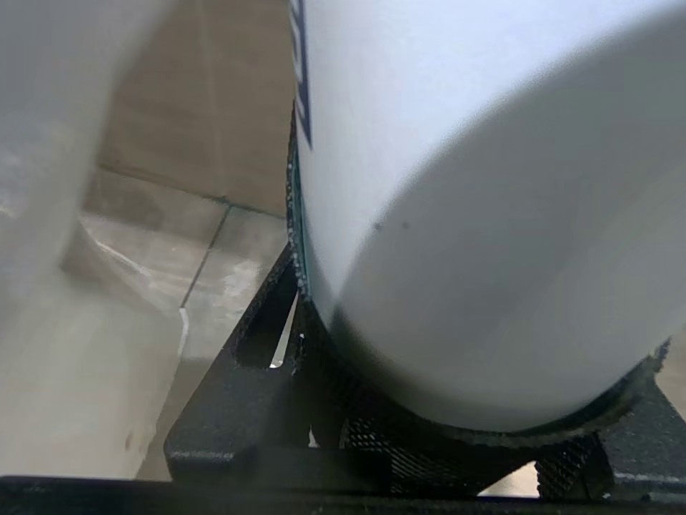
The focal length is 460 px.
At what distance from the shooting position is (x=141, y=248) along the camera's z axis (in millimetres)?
542

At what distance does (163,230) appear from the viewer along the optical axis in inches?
22.04

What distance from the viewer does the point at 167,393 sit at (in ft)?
1.475

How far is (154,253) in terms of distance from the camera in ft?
1.775

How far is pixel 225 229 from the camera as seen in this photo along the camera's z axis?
1.893 feet

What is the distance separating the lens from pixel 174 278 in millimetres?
529

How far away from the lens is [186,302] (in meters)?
0.515
